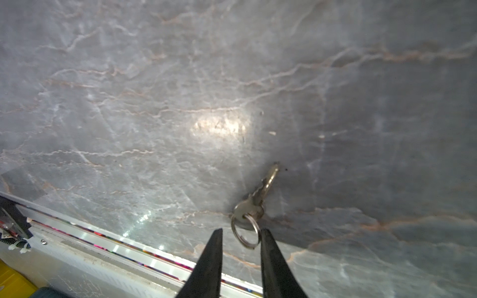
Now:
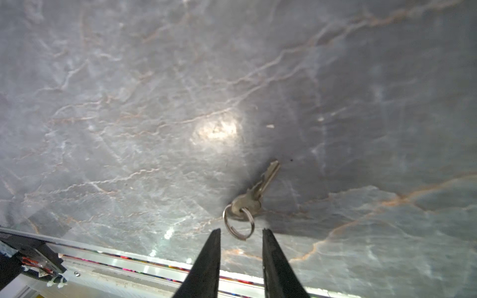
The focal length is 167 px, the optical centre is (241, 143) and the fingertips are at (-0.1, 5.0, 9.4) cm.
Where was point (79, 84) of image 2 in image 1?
[86, 50]
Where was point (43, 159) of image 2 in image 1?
[31, 118]
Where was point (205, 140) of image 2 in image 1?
[205, 133]
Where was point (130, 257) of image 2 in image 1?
[104, 234]
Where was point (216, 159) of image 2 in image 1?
[212, 154]
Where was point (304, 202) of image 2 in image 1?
[290, 212]
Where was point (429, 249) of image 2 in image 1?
[396, 277]
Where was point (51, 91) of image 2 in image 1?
[55, 50]
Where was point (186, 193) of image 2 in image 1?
[176, 182]
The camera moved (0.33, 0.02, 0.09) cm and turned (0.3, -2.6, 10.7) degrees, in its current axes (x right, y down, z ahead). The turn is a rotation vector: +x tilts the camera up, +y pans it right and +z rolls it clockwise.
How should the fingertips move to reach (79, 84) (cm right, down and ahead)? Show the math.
In image 1: (86, 50)
Lens distortion: small
Without the rotation = (86, 50) rotated by (-0.3, 2.6, -10.7) degrees = (86, 83)
Disparity in x = 86 - 79 = 7 px, too small to triangulate
Depth: about 8.4 cm
Right of the camera: about -8.1 cm
Down from the camera: about -2.8 cm
From the fingertips = (right, down, depth) - fingertips = (-8.1, -2.8, 8.4) - (-0.1, 5.0, 9.4) = (-8.0, -7.8, -1.0) cm
Between the fingers? no
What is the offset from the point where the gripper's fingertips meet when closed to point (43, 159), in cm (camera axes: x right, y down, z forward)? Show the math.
In image 1: (31, 118)
Lens distortion: small
Without the rotation = (31, 118) rotated by (-0.3, 2.6, -10.7) degrees = (49, 157)
Disparity in x = 49 - 43 = 6 px, too small to triangulate
Depth: about 12.7 cm
Right of the camera = (x - centre x) * depth / focal length = (43 - 241) * 12.7 / 167 = -15.1 cm
Down from the camera = (y - centre y) * depth / focal length = (159 - 143) * 12.7 / 167 = 1.2 cm
From the fingertips = (right, down, depth) - fingertips = (-15.1, 1.2, 12.7) - (-0.1, 5.0, 9.4) = (-15.0, -3.8, 3.3) cm
Between the fingers? no
